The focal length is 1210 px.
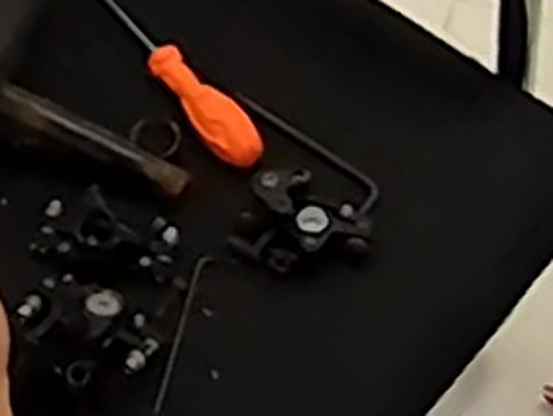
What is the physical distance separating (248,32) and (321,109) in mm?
77

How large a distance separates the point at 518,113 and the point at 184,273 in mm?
247

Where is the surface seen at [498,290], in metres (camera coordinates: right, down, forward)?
(0.135, 0.050, 0.740)

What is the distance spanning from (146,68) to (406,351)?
26.0 centimetres

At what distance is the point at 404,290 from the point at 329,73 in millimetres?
161

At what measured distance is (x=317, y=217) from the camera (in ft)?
2.399

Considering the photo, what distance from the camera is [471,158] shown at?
2.534 ft

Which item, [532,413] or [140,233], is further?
[532,413]

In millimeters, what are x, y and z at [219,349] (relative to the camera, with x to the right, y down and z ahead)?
(-34, 83, 717)

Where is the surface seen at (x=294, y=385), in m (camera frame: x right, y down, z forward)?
(0.010, 0.103, 0.712)

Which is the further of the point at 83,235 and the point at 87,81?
the point at 87,81

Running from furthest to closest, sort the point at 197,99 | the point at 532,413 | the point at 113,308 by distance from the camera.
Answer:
1. the point at 532,413
2. the point at 197,99
3. the point at 113,308

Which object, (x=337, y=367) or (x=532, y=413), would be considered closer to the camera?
(x=337, y=367)

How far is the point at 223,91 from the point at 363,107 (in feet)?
0.303

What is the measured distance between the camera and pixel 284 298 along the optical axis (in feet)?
2.386

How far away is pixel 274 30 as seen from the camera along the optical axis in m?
0.819

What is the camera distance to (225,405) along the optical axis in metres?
0.704

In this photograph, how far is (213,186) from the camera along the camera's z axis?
761 mm

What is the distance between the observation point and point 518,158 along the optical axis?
77.8 centimetres

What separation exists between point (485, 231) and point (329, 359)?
0.127 meters

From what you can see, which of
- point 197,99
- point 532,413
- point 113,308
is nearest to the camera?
point 113,308

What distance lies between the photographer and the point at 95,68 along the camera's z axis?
2.689 ft

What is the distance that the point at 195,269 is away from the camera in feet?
2.416
